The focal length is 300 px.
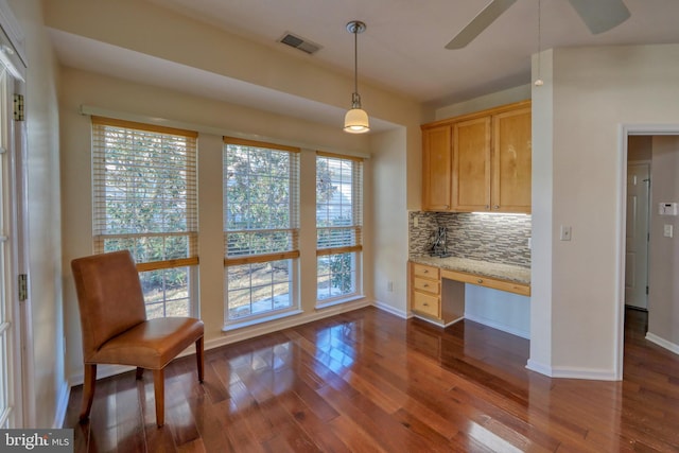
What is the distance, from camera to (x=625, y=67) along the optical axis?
242cm

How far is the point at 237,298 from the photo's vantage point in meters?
3.26

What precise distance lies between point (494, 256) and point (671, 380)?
67.1 inches

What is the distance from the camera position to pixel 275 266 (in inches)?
139

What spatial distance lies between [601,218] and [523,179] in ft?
2.38

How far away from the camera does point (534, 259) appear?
269 centimetres

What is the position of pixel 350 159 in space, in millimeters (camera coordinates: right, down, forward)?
(153, -915, 4113)

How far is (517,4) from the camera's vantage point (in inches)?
79.4

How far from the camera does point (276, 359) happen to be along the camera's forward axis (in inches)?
112

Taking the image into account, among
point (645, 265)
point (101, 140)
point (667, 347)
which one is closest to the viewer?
point (101, 140)

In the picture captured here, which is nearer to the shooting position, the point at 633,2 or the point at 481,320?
the point at 633,2

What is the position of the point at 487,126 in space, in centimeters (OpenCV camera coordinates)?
(160, -108, 325)

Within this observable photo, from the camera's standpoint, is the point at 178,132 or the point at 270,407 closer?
the point at 270,407

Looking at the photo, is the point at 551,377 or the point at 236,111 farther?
the point at 236,111

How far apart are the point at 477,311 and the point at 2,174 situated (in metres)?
4.26

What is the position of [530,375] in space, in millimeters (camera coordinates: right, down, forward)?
(1649, 1279, 2586)

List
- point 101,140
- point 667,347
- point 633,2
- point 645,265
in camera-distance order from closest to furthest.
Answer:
point 633,2 < point 101,140 < point 667,347 < point 645,265

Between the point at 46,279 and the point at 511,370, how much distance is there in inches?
138

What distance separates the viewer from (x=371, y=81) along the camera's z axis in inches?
129

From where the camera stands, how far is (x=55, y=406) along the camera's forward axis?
1.88 metres

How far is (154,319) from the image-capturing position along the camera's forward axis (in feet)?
7.80

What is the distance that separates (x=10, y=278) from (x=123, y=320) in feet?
3.50

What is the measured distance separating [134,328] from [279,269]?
157 cm
